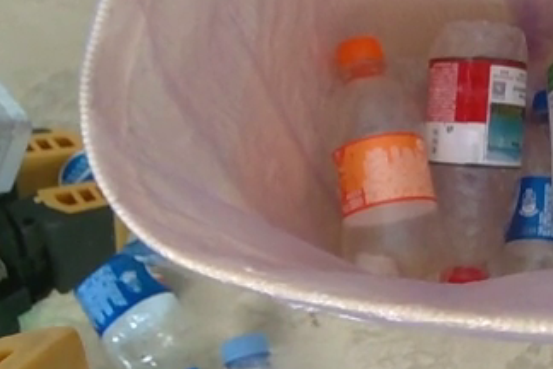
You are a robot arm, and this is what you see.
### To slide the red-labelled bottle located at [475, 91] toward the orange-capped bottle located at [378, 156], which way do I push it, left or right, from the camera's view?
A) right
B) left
B) left

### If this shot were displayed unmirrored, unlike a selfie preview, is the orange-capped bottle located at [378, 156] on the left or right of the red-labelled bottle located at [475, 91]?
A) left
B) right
A) left

